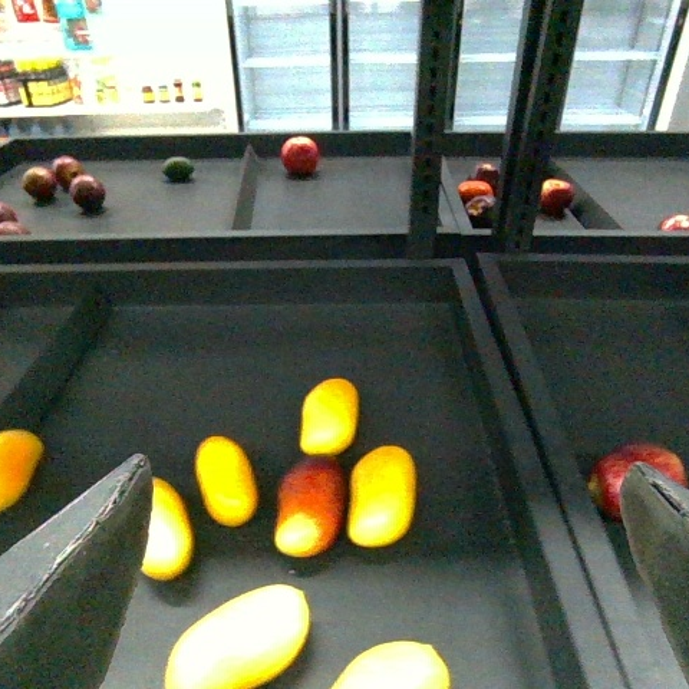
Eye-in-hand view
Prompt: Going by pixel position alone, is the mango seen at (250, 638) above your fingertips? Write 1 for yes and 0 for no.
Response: 0

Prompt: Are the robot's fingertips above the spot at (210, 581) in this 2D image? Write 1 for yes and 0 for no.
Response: 1

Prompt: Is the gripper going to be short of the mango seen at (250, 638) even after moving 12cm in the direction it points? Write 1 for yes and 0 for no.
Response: 1

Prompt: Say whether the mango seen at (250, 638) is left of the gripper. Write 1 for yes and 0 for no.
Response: 1

